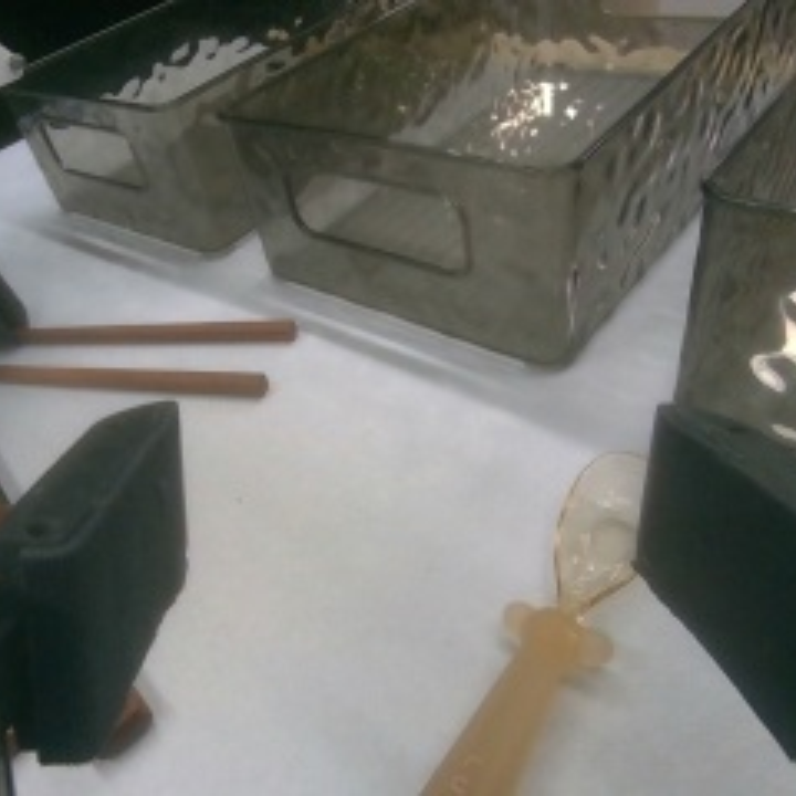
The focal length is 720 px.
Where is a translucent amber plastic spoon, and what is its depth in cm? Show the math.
Position in the image: (565, 648)
Edges: (505, 613), (604, 658)
Size in the image = sqrt((604 - 505)^2 + (658 - 613)^2) = 109 px
Real size: about 2.7 cm
Distance = focal length * real size / size in the image = 720 * 2.7 / 109 = 17.8 cm
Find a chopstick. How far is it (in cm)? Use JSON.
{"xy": [190, 383], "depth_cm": 28.2}
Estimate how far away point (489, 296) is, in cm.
24.7
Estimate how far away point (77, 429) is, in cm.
27.9
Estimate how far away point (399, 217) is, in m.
0.30
